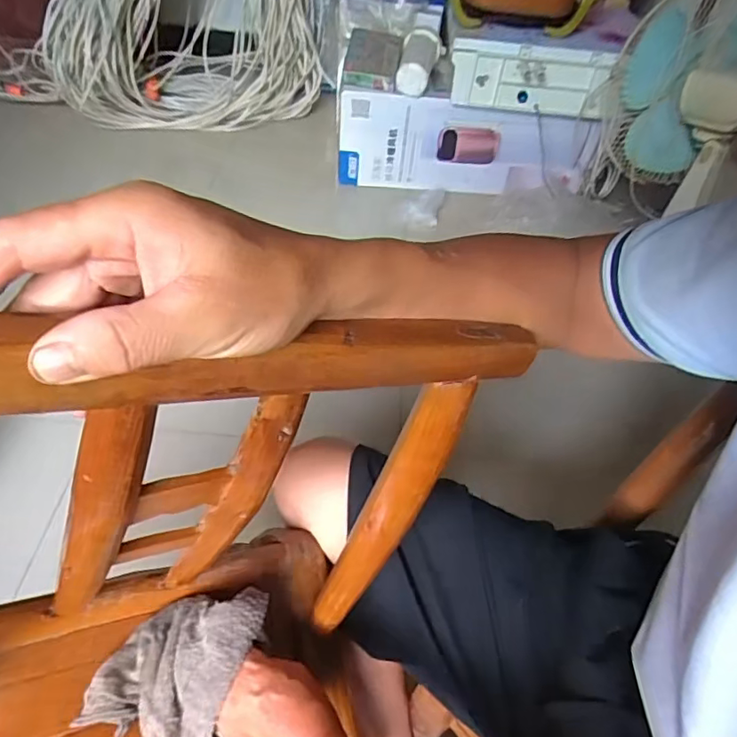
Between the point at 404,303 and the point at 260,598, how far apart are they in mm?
321

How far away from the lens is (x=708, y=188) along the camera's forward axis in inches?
55.51

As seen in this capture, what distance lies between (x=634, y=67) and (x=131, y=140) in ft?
5.148

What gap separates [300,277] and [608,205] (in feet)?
5.633

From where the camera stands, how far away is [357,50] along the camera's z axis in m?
1.664

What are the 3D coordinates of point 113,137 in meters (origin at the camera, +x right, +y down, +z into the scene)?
(-0.868, -0.786, 1.880)

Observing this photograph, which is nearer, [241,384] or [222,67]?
[241,384]

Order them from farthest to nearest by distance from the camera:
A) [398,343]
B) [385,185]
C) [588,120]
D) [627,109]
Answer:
1. [385,185]
2. [588,120]
3. [627,109]
4. [398,343]

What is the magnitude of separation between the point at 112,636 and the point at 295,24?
1835 millimetres

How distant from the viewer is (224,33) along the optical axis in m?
2.029

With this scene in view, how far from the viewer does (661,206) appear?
1597mm

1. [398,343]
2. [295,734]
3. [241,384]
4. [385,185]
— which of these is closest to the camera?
[241,384]

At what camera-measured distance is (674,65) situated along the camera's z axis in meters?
1.320

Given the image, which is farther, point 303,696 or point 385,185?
point 385,185

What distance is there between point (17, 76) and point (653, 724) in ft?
7.287

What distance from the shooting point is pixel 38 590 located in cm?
86.5

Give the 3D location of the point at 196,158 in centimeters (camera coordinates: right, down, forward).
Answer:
(-64.2, -78.5, 206.5)

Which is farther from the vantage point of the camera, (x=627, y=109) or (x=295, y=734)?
(x=627, y=109)

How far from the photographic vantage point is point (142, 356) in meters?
0.201

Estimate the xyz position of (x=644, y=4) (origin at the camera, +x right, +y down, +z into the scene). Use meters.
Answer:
(0.920, -1.209, 1.833)

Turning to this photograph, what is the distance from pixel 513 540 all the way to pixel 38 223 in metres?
0.471

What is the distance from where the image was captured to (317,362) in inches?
10.37

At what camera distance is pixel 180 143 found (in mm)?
1950
